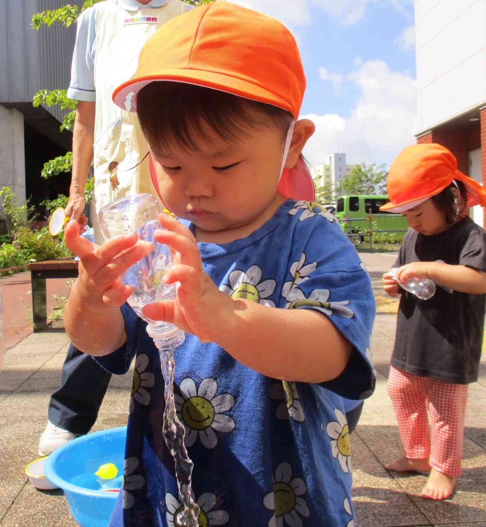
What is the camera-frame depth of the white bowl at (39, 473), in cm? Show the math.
Opposite edges: (38, 457), (49, 491)
Physical size across the view ~ 15.9 cm
Apparent size = sqrt((49 - 38)**2 + (491 - 457)**2) = 36 px
Focal length ~ 540 px
Depth = focal length * physical size / apparent size = 540 * 15.9 / 36 = 238.5 cm
